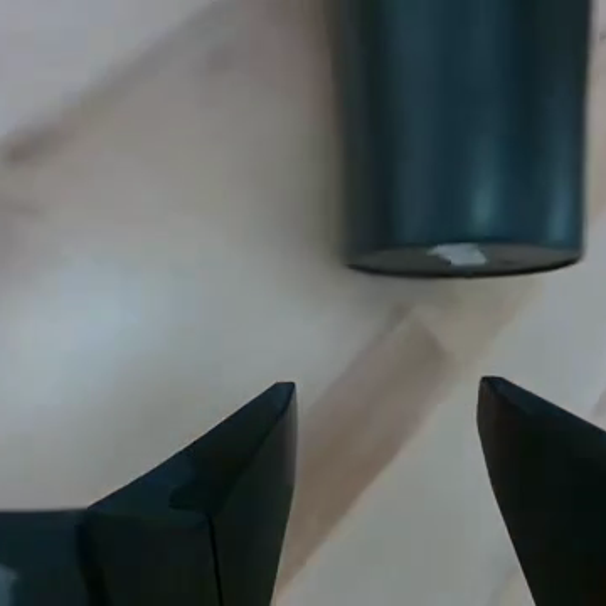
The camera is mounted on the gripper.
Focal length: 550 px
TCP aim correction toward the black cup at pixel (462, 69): Right 1.6 centimeters, up 6.3 centimeters
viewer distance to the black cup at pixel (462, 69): 11.2 centimeters
